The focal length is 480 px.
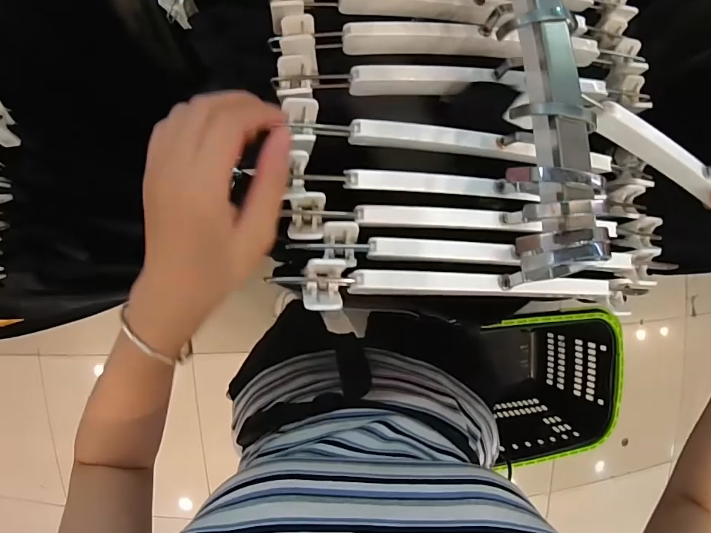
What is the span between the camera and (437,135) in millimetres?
294

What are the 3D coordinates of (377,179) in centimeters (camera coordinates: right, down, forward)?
(1.3, -5.3, 28.4)

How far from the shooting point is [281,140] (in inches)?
9.37

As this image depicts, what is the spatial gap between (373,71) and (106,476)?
34.6cm

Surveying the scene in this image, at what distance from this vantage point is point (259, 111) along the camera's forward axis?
232mm

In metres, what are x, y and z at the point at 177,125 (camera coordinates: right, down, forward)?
(-0.090, -0.072, 0.222)

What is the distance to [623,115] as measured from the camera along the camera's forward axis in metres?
0.26

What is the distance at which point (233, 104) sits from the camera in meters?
0.22

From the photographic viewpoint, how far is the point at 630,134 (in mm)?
268

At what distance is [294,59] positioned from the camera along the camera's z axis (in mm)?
297

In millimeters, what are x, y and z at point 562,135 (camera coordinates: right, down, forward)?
(100, -64, 209)

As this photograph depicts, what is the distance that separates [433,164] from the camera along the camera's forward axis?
352mm

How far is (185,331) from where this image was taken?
0.822ft
